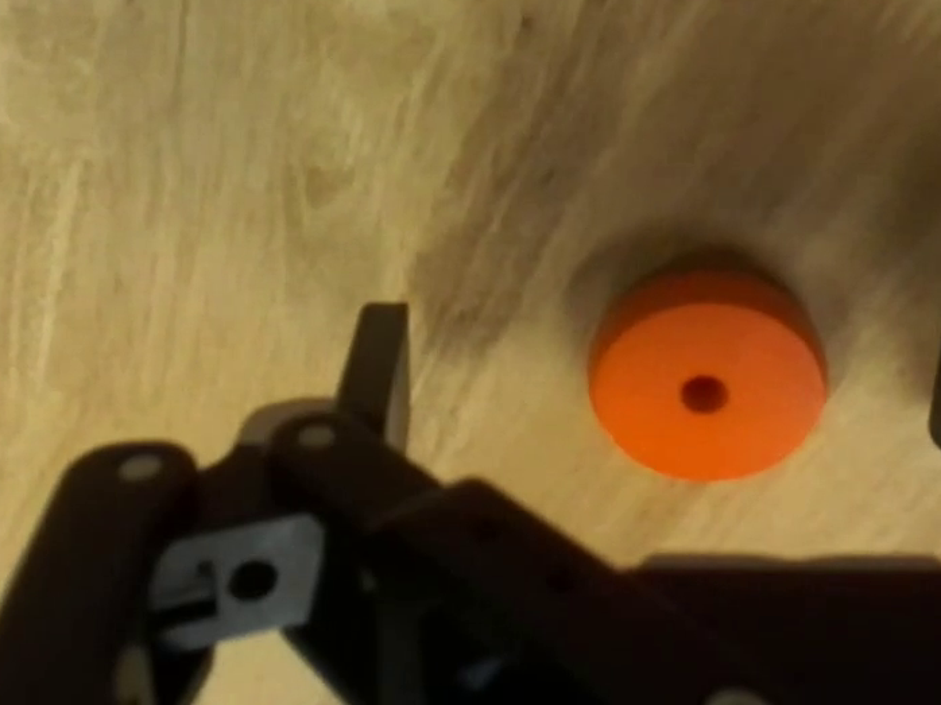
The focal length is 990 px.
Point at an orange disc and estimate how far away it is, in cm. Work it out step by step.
Location: (669, 403)
Opposite edges: (596, 417), (813, 332)
Size in the image = sqrt((813 - 596)^2 + (417 - 332)^2) = 233 px
True size ≈ 3.6 cm
Depth = focal length * true size / size in the image = 990 * 3.6 / 233 = 15.3 cm
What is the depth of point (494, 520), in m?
0.092
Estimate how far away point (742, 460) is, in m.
0.159
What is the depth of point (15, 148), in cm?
16.2
